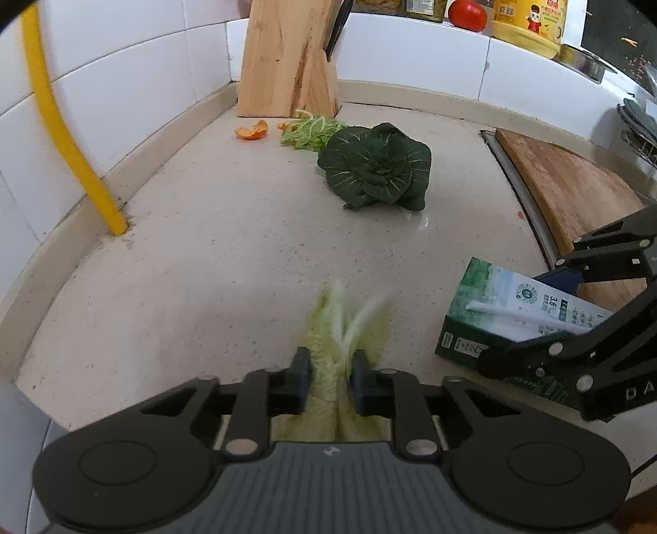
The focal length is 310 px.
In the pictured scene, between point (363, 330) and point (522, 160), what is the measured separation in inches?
12.55

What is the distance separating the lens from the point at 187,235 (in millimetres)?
240

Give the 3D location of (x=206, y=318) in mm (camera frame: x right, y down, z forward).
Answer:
(-80, 21, 189)

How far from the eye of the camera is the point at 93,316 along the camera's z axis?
18.6 centimetres

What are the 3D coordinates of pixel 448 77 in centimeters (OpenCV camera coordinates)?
(19.6, -34.5, 39.5)

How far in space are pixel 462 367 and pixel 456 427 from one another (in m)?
0.102

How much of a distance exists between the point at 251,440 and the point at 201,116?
46.1 centimetres

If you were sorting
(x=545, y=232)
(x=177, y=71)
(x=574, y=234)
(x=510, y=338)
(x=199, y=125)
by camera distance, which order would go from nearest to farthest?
(x=510, y=338), (x=574, y=234), (x=545, y=232), (x=177, y=71), (x=199, y=125)

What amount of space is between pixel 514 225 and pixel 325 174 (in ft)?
0.629

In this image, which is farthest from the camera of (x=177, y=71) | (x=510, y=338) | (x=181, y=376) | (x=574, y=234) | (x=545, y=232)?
(x=177, y=71)

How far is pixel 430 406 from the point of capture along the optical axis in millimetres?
88

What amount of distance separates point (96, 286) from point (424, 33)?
0.546 metres

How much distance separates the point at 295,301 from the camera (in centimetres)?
19.9

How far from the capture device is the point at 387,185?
0.823 ft

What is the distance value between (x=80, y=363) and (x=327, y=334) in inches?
7.03

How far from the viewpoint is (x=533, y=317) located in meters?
0.138

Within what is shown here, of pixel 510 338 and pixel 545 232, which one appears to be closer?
pixel 510 338

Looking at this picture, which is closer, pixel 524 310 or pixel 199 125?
pixel 524 310

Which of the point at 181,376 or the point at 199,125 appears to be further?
the point at 199,125

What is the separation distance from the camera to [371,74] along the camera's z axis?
421mm

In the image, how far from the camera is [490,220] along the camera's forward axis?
26.1cm

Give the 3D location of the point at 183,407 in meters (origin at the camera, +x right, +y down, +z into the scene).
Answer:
(-0.043, 0.036, 0.079)

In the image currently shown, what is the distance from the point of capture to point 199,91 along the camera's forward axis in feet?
1.220
